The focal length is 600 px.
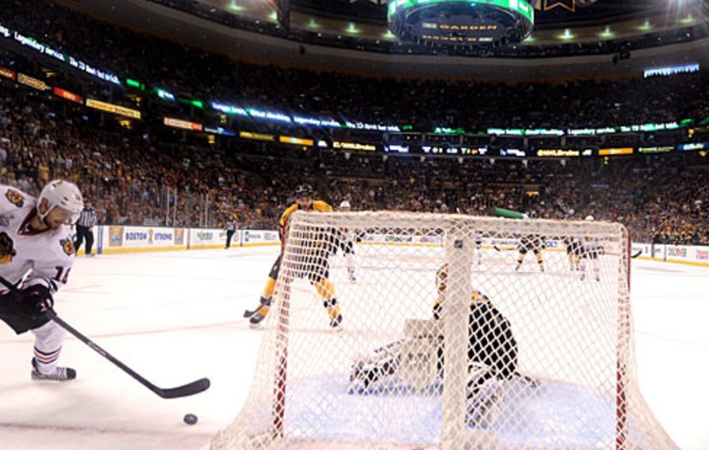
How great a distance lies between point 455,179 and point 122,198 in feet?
79.7

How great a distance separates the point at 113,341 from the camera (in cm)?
393

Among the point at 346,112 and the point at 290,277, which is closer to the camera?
the point at 290,277

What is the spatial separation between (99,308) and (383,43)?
27317 mm

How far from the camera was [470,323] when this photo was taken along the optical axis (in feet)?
5.92

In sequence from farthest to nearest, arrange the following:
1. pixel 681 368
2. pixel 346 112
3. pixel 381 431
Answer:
pixel 346 112, pixel 681 368, pixel 381 431

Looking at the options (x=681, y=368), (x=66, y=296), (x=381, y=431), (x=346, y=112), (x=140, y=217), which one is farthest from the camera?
(x=346, y=112)

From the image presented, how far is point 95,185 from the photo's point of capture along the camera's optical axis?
14.2 m

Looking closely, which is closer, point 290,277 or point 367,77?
point 290,277

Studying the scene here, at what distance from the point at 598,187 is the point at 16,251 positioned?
34822 mm

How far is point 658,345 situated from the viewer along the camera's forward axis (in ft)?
14.9

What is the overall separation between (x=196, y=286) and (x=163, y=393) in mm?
5431

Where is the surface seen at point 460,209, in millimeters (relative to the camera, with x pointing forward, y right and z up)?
(33123, 5780, 799)

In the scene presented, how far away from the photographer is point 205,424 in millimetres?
2342

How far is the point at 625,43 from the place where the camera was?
28.5 metres

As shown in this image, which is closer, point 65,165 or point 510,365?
point 510,365

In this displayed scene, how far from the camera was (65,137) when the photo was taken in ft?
68.5

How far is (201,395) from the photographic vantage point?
2760 mm

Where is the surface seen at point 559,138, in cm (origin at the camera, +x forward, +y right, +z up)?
(3532, 1174, 492)

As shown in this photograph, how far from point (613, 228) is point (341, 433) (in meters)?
1.14

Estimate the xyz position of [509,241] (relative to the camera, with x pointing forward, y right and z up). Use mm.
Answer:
(1753, 446, -49)

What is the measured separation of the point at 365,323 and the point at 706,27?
30.2m

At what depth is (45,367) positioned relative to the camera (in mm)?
2853
